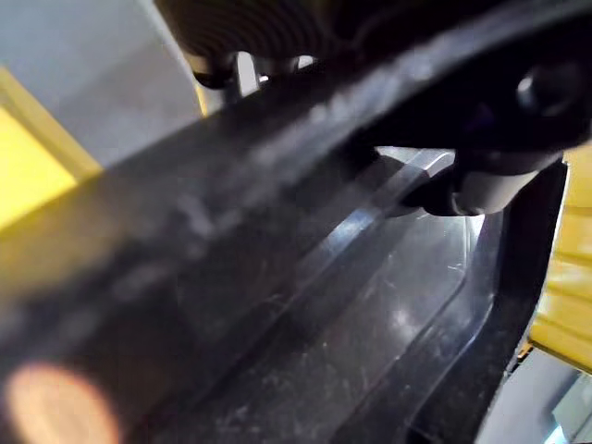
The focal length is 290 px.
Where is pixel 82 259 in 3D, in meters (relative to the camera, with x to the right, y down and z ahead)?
(-0.052, 0.005, 0.069)

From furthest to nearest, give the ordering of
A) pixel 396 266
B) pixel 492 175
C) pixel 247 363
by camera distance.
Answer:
pixel 396 266 > pixel 247 363 > pixel 492 175

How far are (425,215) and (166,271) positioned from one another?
0.112 m

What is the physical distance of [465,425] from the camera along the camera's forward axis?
0.135m

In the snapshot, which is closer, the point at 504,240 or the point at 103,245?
the point at 103,245

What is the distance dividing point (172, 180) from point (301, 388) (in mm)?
84

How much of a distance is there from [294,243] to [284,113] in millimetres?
38

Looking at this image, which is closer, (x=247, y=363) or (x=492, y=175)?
(x=492, y=175)

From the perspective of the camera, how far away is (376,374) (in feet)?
0.432

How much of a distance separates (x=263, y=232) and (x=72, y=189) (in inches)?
2.02

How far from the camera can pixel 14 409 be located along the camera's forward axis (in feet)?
0.221

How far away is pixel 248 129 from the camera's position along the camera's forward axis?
0.214 ft

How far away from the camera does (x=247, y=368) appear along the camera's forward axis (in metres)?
0.092

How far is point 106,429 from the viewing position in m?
0.075

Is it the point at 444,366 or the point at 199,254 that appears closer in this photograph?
the point at 199,254

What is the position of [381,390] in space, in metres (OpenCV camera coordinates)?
(0.036, 0.070, 0.133)

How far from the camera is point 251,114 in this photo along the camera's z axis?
0.209ft

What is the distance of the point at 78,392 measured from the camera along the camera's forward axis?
0.072 m

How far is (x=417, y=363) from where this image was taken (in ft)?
0.469

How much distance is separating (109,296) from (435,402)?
15.2 cm

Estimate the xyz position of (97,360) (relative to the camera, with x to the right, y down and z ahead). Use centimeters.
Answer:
(-5.1, 3.0, 7.3)

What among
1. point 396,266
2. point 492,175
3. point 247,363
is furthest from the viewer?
point 396,266

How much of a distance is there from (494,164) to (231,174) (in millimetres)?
59
